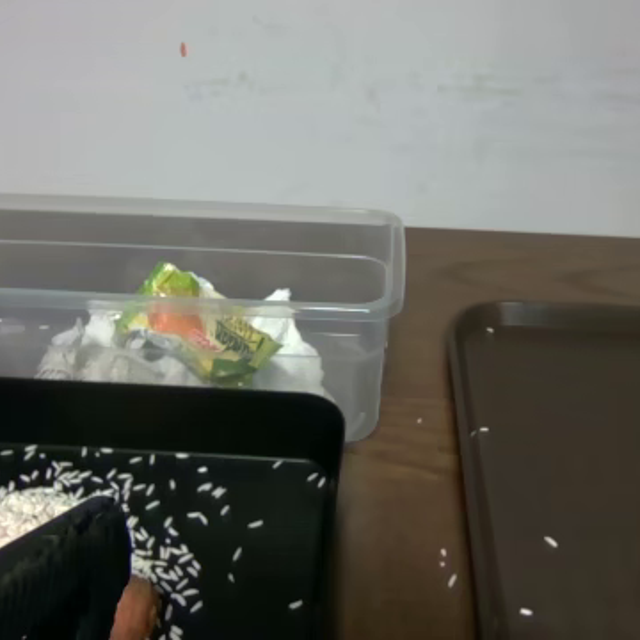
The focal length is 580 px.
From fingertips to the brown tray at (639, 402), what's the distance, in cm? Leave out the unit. 33
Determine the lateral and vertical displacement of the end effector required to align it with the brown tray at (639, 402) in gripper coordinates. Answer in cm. 17 right / 14 down
